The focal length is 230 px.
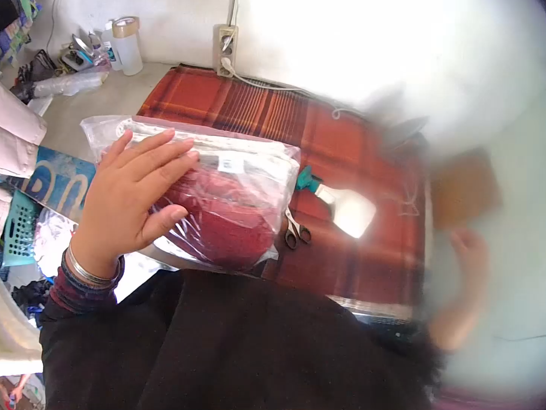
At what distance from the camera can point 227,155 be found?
239mm

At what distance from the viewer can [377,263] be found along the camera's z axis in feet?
1.873

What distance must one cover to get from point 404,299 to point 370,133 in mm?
539

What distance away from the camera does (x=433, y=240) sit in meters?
0.665

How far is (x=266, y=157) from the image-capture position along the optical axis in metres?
0.249

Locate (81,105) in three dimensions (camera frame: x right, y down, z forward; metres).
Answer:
(-0.719, -0.396, 0.597)

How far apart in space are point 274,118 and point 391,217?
0.467m

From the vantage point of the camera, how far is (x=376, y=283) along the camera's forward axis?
0.553 meters

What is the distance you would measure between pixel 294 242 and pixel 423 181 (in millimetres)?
537

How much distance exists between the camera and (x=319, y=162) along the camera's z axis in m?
0.665

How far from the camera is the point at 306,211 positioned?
1.905ft

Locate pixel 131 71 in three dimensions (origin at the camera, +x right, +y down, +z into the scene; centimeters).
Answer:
(-52.5, -52.0, 65.4)

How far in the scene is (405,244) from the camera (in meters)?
0.608

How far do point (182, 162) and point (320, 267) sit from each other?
44.4 centimetres

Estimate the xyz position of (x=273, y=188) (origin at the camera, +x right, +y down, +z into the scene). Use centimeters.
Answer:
(0.1, -1.7, 23.3)

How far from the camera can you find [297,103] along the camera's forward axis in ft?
2.392

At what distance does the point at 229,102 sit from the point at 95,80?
1.924 ft

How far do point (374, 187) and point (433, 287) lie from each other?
0.396 meters
